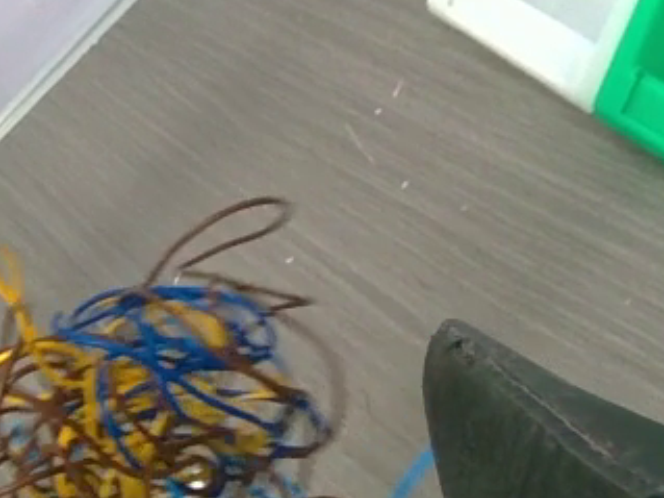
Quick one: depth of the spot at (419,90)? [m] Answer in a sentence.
The spot at (419,90) sits 0.521 m from the camera.
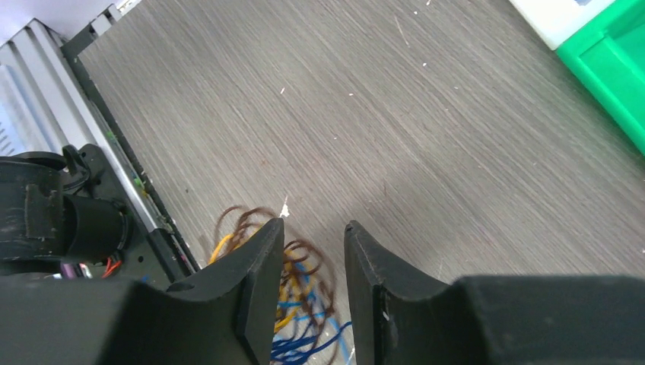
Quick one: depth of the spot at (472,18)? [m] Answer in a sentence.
The spot at (472,18) sits 0.304 m from the camera.
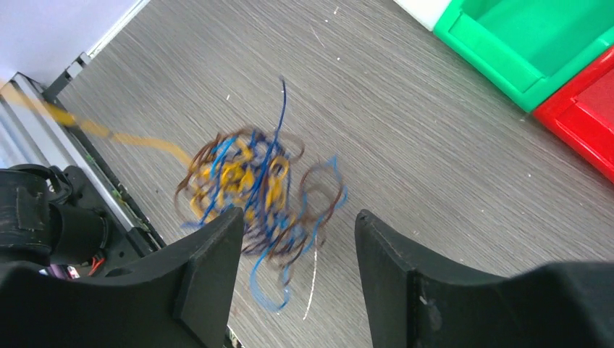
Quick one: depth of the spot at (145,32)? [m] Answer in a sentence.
The spot at (145,32) sits 0.440 m from the camera.
